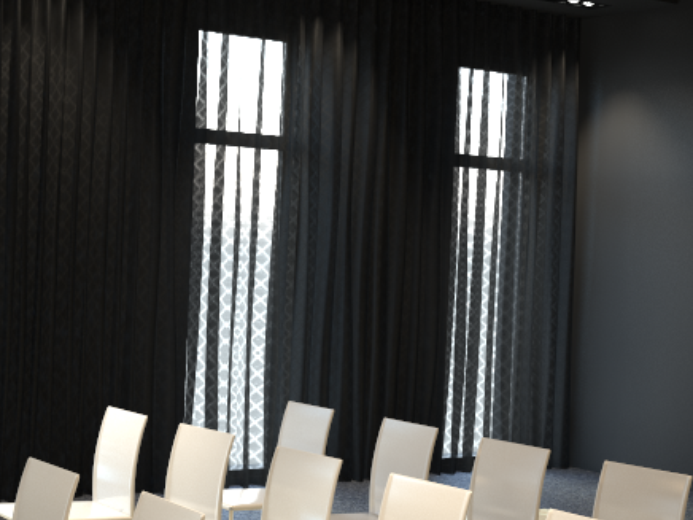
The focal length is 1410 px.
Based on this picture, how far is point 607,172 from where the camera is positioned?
434 inches

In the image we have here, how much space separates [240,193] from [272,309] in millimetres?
797

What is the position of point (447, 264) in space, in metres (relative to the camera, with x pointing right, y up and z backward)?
(0.72, -0.04, -10.21)

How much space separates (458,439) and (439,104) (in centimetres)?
243

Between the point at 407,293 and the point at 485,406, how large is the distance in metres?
1.10

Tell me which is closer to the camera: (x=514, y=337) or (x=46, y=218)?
(x=46, y=218)

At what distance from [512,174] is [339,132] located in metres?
1.65

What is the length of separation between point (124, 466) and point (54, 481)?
1548mm

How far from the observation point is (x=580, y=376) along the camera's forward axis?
11183mm

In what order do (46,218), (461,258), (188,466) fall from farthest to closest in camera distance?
(461,258), (46,218), (188,466)

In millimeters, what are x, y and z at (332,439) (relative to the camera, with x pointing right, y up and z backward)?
(-96, -1237, -9702)

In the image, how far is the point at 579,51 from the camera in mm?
10973

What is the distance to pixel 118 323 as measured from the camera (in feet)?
28.3

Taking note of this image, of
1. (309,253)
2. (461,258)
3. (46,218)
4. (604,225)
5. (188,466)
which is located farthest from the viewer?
(604,225)

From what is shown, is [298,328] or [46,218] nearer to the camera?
[46,218]

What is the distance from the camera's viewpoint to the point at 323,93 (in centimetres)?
964

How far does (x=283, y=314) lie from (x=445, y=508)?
5186mm

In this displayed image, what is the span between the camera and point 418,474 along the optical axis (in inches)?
230

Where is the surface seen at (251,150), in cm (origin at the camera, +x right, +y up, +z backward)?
(-62, 72, -925)

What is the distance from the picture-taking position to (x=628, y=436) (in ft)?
35.4

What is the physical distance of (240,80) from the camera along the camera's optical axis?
362 inches

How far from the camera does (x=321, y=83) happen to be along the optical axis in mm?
9558
